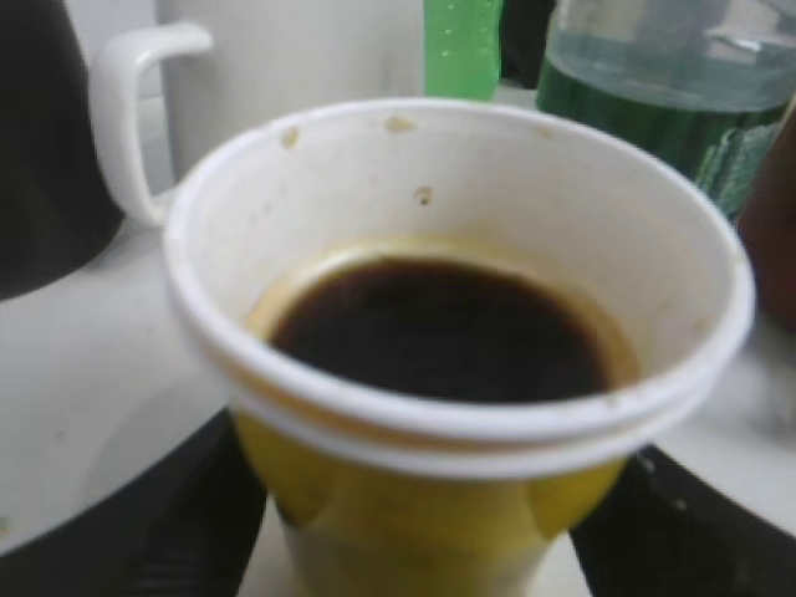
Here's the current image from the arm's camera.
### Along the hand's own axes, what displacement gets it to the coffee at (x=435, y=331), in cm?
right by 0.4, up by 3.1 and back by 0.7

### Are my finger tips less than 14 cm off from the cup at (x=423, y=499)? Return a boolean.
true

